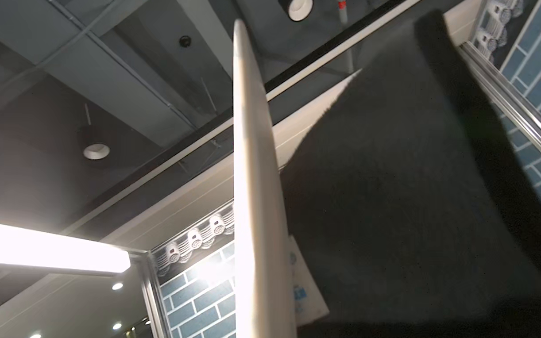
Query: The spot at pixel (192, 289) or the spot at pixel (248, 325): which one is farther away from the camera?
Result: It would be the spot at pixel (192, 289).
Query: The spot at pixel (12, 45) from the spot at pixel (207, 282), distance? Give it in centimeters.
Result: ~163.0 centimetres
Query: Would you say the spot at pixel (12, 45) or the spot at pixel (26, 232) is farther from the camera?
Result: I'd go with the spot at pixel (12, 45).
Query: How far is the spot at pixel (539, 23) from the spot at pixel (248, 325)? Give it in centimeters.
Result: Roughly 73.8 centimetres in a straight line.
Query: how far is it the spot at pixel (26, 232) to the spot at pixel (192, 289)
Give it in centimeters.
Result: Straight line: 38.3 centimetres.
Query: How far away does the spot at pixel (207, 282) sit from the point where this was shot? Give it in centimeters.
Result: The camera is 77.5 centimetres from the spot at pixel (207, 282).
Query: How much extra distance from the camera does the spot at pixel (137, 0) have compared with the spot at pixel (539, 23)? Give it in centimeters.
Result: By about 112.1 centimetres.
